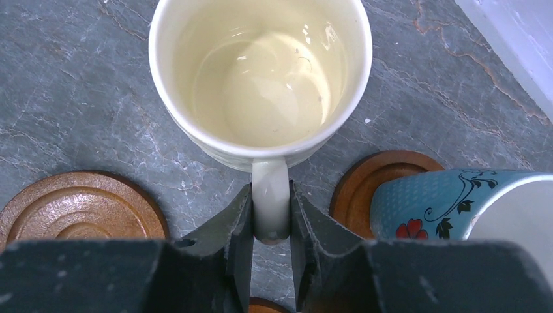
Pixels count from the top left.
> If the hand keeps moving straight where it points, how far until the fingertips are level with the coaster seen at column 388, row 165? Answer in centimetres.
5.2 cm.
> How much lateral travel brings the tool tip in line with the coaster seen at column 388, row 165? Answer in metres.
0.090 m right.
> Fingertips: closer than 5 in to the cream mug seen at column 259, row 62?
Yes.
